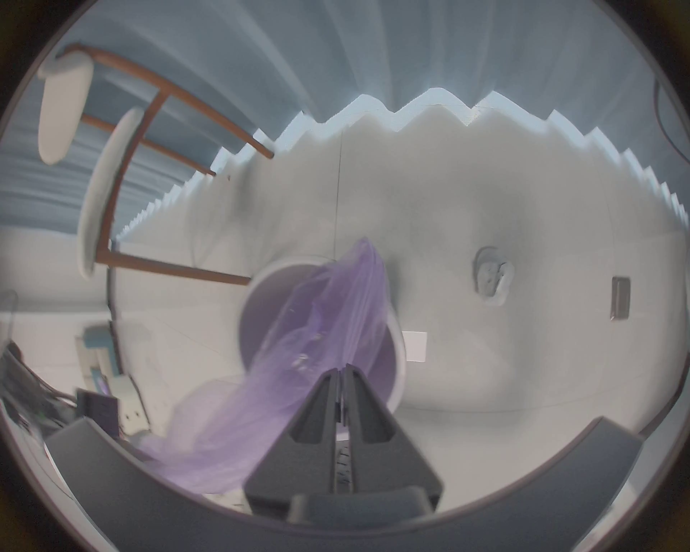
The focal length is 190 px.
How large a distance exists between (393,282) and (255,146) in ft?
1.945

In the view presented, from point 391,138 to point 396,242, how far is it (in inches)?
11.52

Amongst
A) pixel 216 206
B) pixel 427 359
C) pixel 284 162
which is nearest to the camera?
pixel 427 359

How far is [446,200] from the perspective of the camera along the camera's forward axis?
0.374 metres

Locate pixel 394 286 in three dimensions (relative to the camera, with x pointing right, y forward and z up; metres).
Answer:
(0.111, 0.404, -0.022)

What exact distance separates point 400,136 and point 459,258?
357 millimetres

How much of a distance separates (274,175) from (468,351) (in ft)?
2.391

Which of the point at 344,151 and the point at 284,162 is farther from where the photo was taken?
the point at 284,162

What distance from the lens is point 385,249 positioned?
41.5cm

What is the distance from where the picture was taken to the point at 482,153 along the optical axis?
0.343 m

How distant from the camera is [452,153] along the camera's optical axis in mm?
370

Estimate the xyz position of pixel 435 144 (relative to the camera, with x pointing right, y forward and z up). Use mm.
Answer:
(231, 385, 336)

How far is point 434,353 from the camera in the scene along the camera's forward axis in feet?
1.192

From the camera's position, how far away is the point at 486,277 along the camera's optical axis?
29.3 centimetres

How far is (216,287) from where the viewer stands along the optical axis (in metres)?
0.608

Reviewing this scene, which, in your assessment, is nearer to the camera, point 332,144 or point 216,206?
point 332,144

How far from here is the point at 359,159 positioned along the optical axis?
17.73 inches

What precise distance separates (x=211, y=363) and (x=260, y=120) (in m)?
0.885

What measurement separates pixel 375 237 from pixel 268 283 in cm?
27.6

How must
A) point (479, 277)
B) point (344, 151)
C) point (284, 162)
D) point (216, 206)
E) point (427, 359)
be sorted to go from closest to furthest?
point (479, 277) → point (427, 359) → point (344, 151) → point (284, 162) → point (216, 206)

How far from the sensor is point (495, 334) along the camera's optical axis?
1.053 feet

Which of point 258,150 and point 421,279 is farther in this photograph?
point 258,150

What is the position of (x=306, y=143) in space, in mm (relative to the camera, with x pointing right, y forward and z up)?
(-119, 514, 427)
